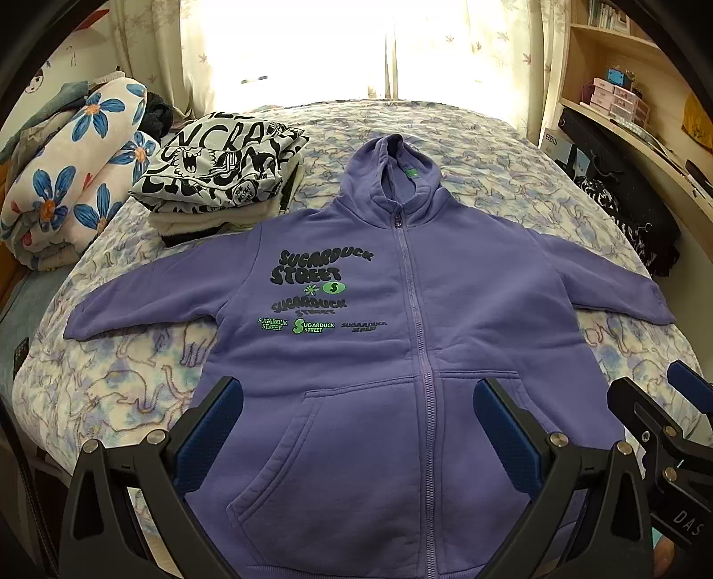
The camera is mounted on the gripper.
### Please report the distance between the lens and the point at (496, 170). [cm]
~61 centimetres.

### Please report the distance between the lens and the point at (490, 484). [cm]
~18 centimetres.

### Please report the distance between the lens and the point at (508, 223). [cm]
~45 centimetres.

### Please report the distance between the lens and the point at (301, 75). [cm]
~103 centimetres.

